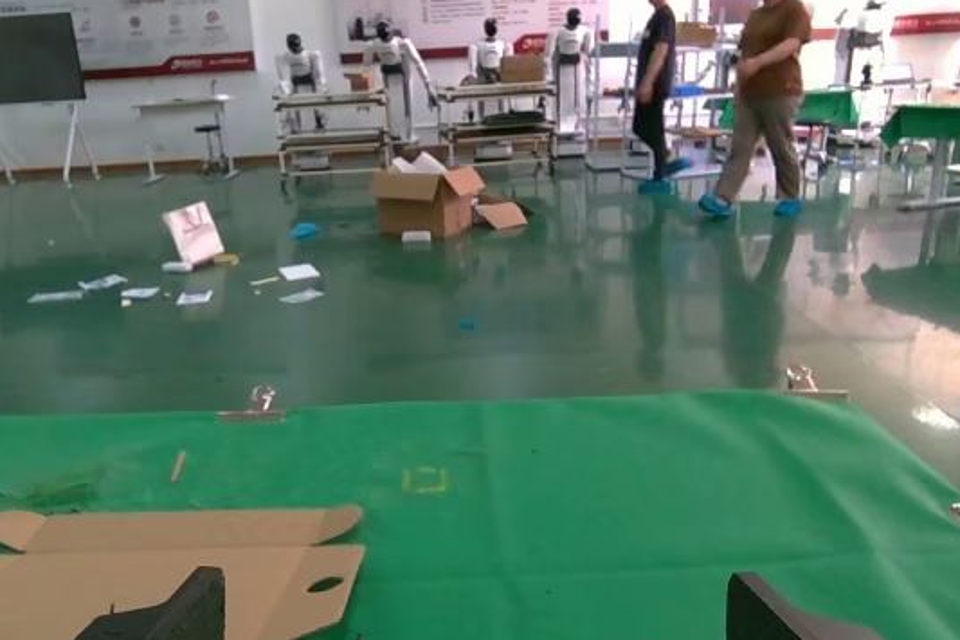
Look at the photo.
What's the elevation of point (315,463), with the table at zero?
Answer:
0.0 centimeters
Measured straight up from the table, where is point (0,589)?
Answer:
1.8 centimeters
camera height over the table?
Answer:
33.9 centimeters
